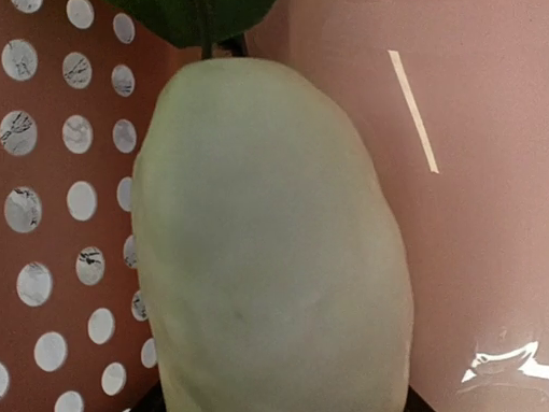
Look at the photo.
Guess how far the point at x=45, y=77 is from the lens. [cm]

6.2 centimetres.

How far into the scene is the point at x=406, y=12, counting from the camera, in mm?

80 millimetres.

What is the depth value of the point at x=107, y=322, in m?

0.078 metres.

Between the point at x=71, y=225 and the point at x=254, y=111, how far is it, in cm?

4.7 centimetres.

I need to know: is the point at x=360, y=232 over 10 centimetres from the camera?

No.

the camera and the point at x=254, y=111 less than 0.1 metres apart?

Yes.

